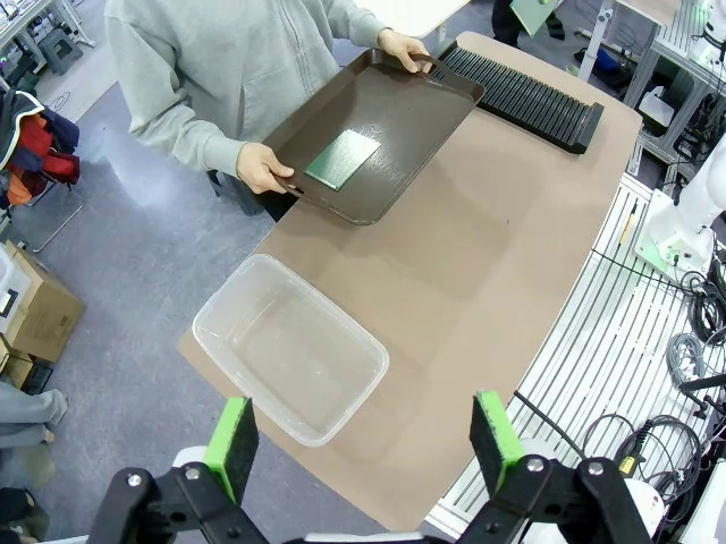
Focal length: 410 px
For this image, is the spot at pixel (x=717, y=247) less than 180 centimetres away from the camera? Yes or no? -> yes
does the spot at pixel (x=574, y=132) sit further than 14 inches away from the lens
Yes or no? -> yes
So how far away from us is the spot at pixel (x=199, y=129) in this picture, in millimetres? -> roughly 677 millimetres
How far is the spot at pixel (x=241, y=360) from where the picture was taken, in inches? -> roughly 30.0 inches
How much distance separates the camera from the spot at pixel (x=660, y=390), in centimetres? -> roughly 77.5 centimetres
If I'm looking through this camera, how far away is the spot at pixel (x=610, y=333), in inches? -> roughly 33.1 inches
